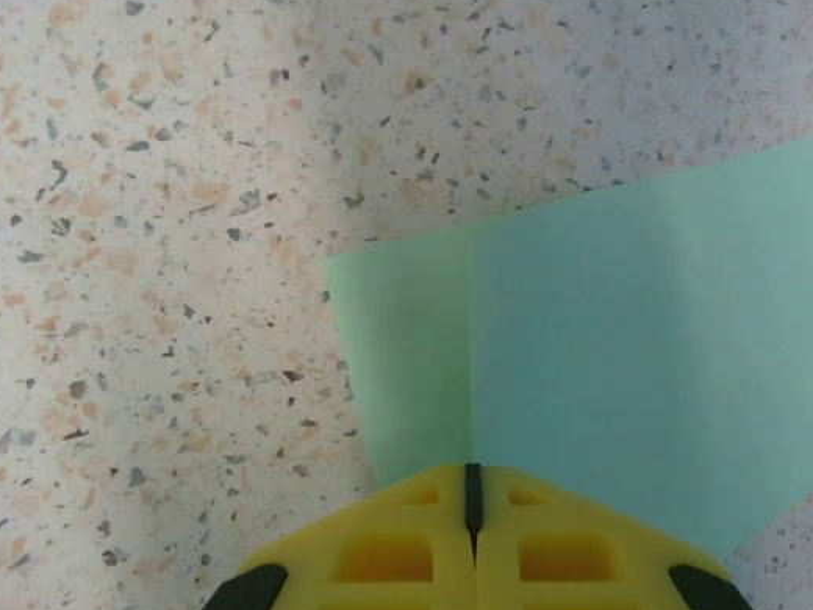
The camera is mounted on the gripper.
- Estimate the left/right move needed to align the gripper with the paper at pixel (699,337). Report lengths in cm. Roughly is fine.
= right 6
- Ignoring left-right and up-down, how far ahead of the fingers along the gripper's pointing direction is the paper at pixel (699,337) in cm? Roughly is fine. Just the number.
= 6
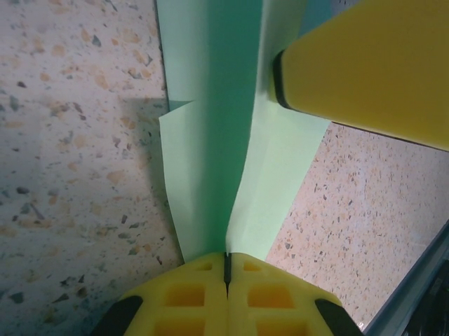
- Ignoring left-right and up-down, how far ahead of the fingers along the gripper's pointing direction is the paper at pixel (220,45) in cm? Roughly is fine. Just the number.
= 2
